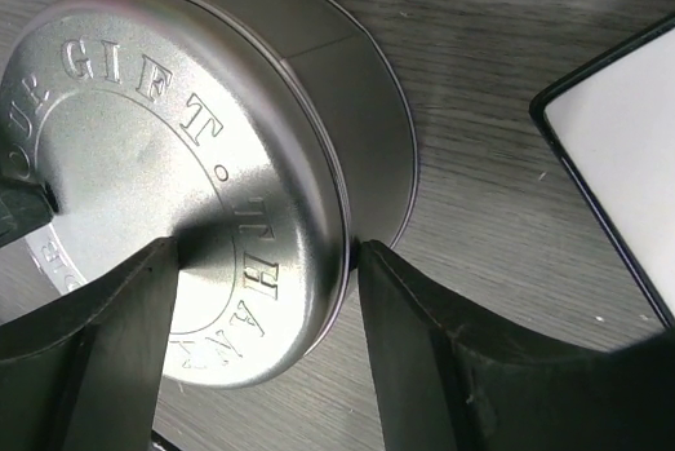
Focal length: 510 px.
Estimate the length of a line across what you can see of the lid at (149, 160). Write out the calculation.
Real span ≈ 12.5 cm
Edge pixels: (13, 53), (334, 307)
Span in the image = √((334 − 13)² + (307 − 53)²) = 409 px
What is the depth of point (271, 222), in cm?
13.1
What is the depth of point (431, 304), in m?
0.092
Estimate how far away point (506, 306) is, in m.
0.177
